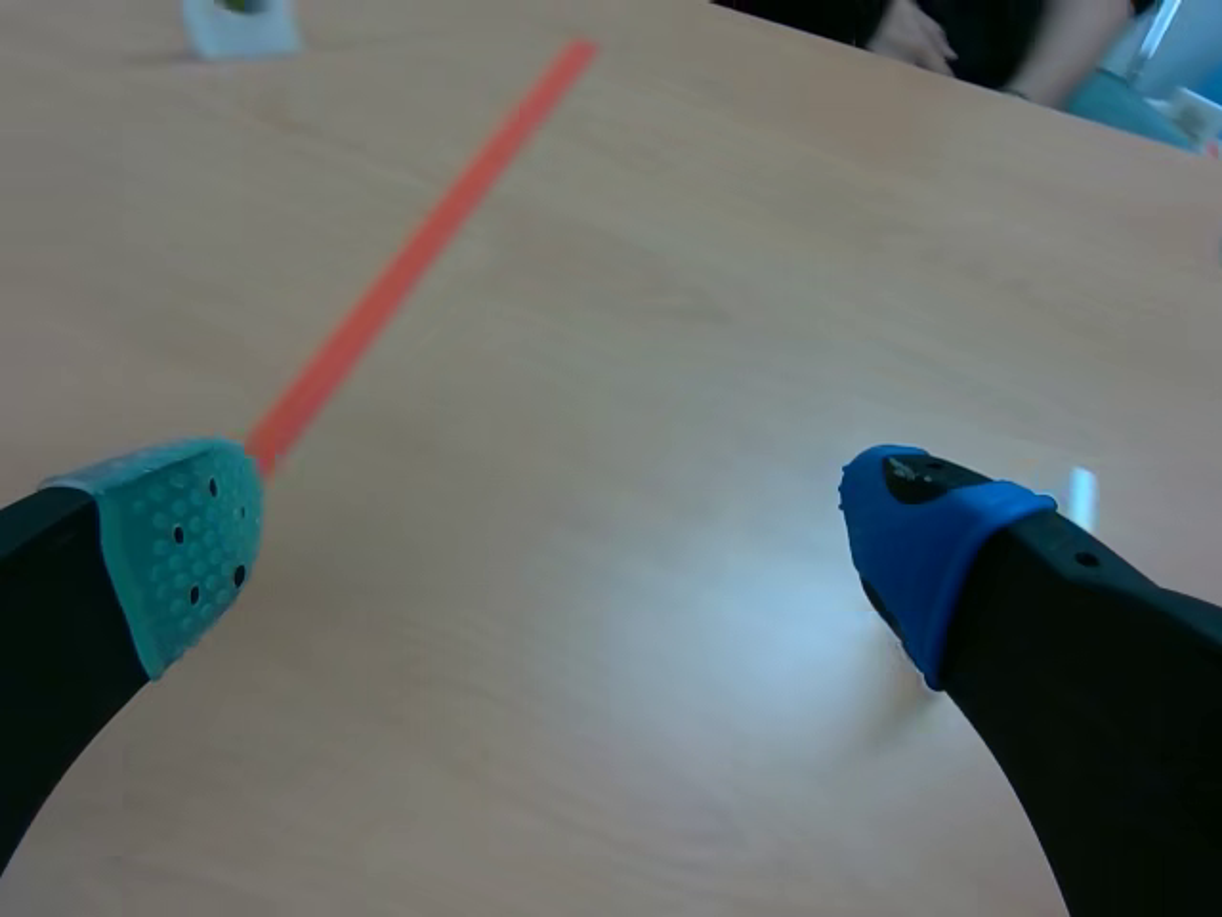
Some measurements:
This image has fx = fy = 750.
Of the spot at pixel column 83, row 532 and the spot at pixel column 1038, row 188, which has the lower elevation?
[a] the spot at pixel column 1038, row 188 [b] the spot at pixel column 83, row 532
a
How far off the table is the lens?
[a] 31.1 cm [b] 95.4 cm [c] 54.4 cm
a
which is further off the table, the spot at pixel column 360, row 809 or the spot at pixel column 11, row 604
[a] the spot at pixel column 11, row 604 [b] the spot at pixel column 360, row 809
a
